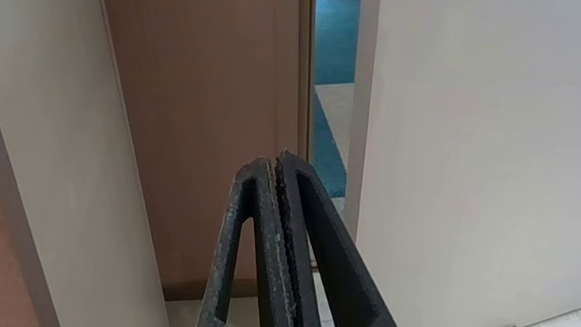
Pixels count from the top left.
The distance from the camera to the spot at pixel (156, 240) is 98 centimeters.
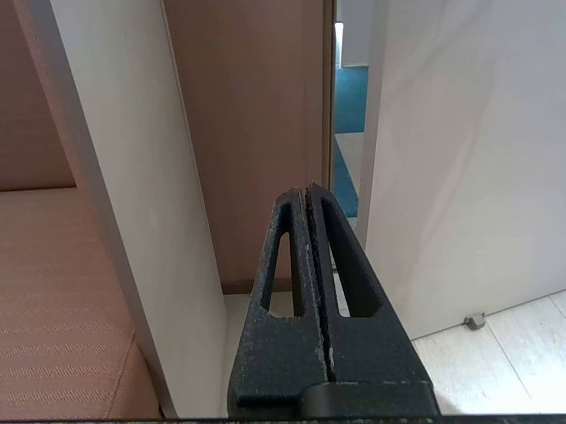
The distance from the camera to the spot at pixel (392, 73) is 55 centimeters.
